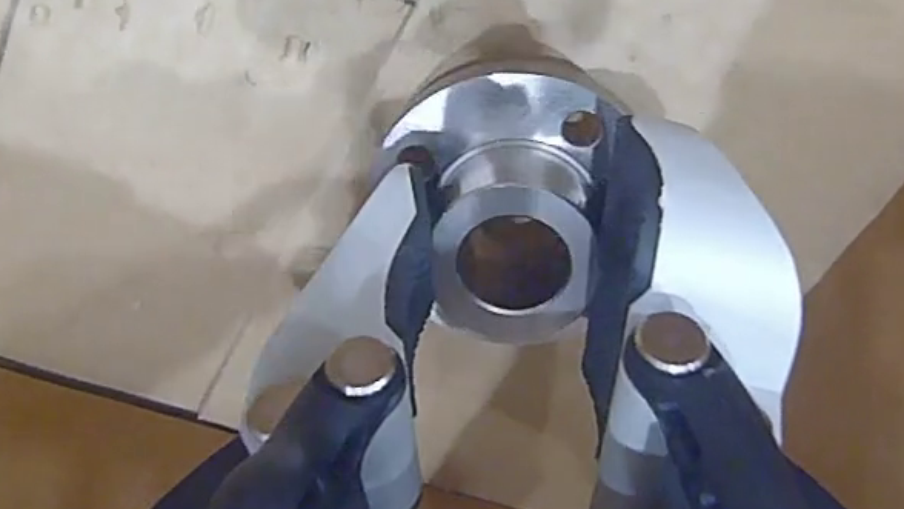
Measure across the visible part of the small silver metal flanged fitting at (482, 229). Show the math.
Real size ≈ 4.8 cm
Opposite edges: (465, 330), (512, 60)
Size in pixels = √((512 - 465)² + (330 - 60)²) = 274 px
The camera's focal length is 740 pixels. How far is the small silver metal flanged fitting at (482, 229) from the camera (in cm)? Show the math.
Distance from the camera = focal length × real size / size in pixels = 740 × 4.8 / 274 = 13.0 cm
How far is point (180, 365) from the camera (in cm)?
16.6
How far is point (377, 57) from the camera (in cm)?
13.8
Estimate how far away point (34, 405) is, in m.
0.154
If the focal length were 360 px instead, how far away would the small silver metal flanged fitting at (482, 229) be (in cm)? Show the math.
Distance from the camera = focal length × real size / size in pixels = 360 × 4.8 / 274 = 6.3 cm
